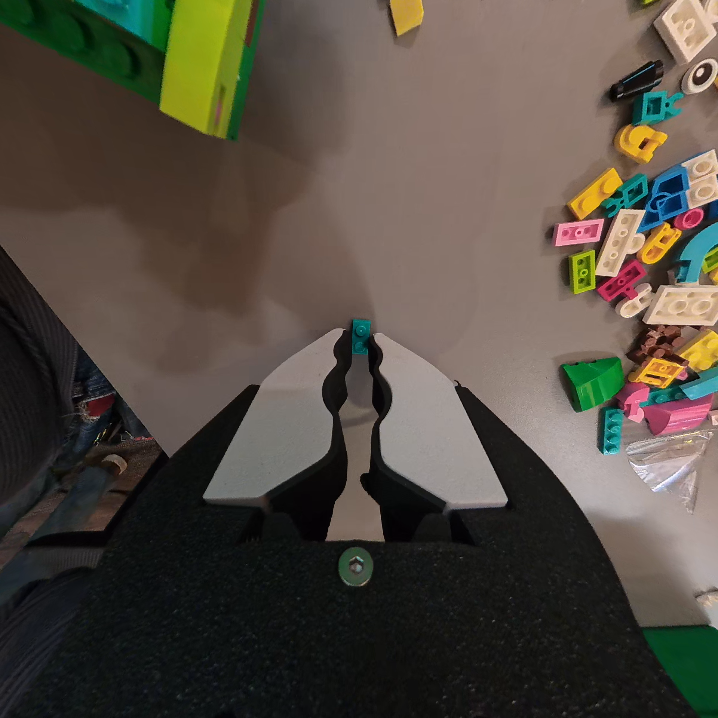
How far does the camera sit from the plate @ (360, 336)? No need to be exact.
0.14 m
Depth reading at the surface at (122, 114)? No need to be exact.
0.11 m
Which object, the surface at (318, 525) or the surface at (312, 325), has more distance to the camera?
The surface at (318, 525)
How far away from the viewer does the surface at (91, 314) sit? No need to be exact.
0.15 m
